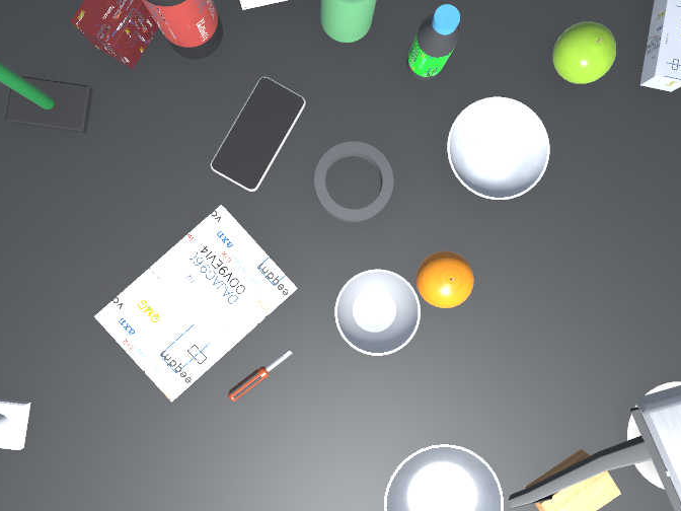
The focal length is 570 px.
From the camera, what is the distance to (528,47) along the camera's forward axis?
795 millimetres

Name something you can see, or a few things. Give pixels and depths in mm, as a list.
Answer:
- phone (257, 134): 765 mm
- screwdriver (255, 377): 745 mm
- bottle (434, 43): 678 mm

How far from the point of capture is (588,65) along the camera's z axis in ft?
2.40

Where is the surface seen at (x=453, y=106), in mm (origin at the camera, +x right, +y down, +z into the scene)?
(156, -205, 787)

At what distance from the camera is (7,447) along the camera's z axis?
0.73m

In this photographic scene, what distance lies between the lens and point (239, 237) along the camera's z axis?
2.452ft

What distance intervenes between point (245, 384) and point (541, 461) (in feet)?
1.36

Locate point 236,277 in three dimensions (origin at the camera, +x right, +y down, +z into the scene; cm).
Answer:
(-13.6, 2.8, 74.5)

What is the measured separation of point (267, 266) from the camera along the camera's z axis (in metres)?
0.75

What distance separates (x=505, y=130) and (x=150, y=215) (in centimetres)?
49.6

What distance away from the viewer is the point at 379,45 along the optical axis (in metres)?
0.79

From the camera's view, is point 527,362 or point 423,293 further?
point 527,362

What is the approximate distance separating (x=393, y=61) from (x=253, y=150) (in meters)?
0.23

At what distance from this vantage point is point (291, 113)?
0.77 m

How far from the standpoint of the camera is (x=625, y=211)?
791 millimetres

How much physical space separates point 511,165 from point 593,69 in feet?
0.51
